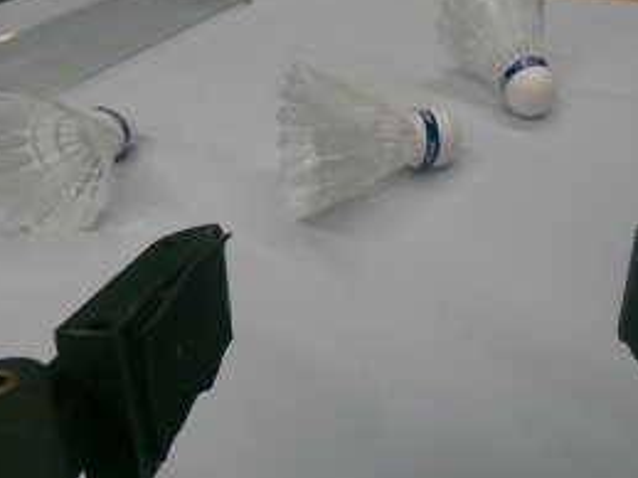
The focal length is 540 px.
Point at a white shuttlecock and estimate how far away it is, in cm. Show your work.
Pixel: (38, 149)
Opposite edges: (30, 227), (51, 101)
Size in pixels = sqrt((51 - 30)^2 + (227 - 101)^2) = 128 px
Real size ≈ 5.8 cm
Distance = focal length * real size / size in pixels = 540 * 5.8 / 128 = 24.5 cm
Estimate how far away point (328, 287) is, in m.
0.199
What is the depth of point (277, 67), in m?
0.350
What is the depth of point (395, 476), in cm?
14.4
